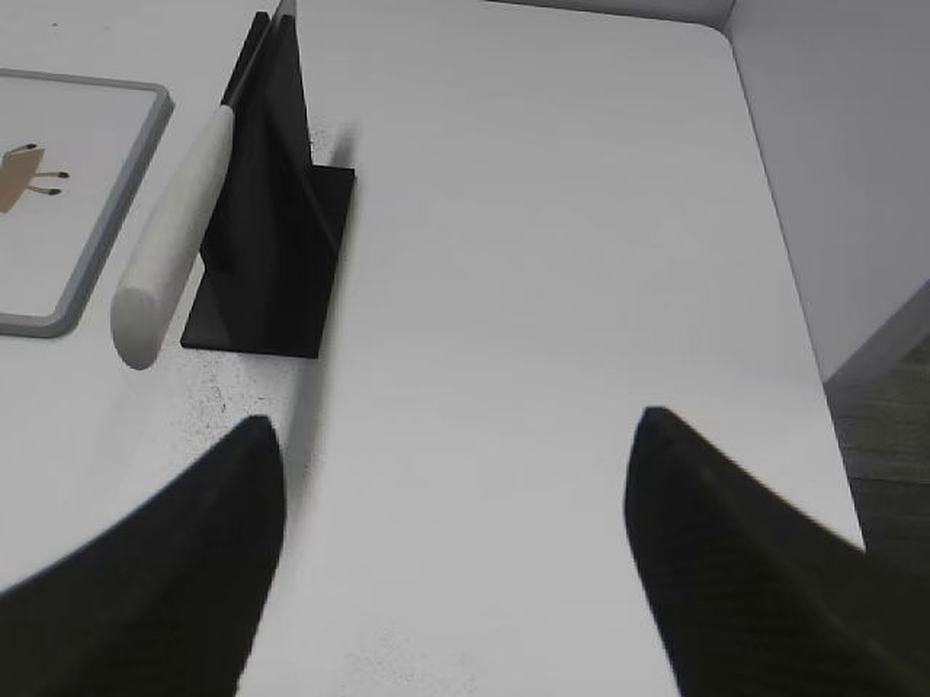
Operator: Quick one: is the handle under 4 cm wide?
Robot: yes
Operator: nearer the camera? the black holder or the handle
Answer in a sentence.
Robot: The nearer one is the handle.
